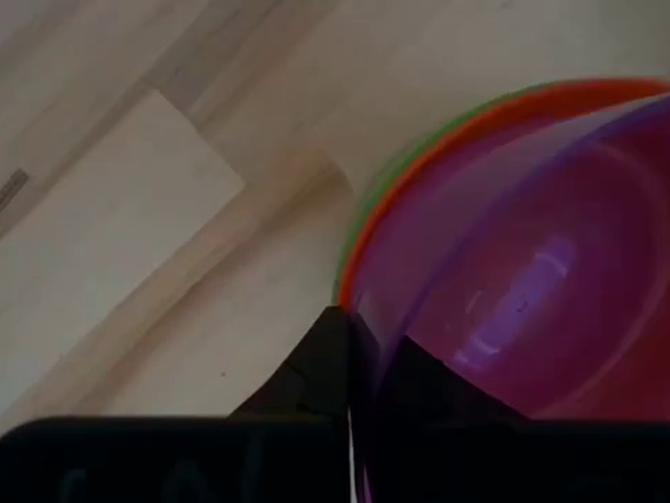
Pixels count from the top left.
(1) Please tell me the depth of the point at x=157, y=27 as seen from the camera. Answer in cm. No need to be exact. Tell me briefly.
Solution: About 13 centimetres from the camera.
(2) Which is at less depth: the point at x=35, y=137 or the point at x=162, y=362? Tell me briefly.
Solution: The closer one is the point at x=35, y=137.
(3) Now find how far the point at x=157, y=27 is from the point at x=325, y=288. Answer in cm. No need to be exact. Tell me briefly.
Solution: About 10 centimetres, straight-line.
